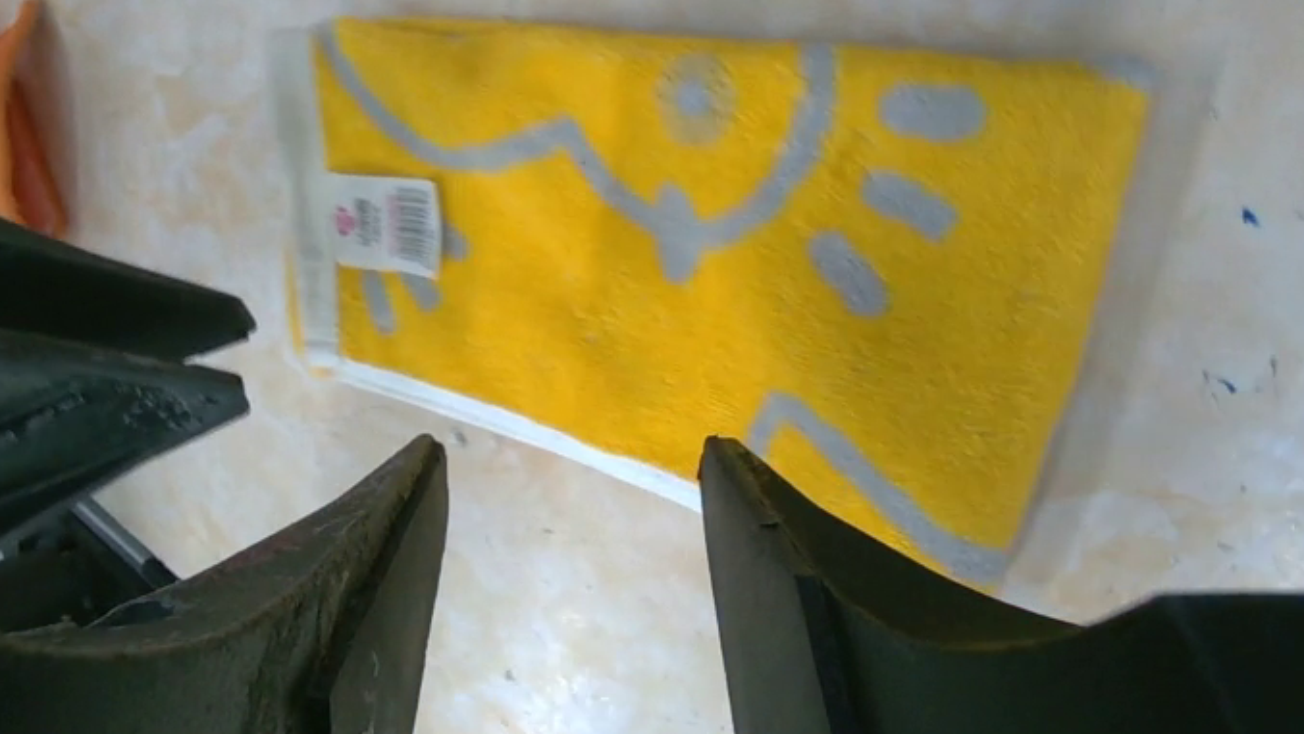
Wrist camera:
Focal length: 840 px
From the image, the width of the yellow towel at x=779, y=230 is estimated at 11.3 centimeters.
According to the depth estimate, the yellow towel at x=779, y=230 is 19.6 centimeters from the camera.
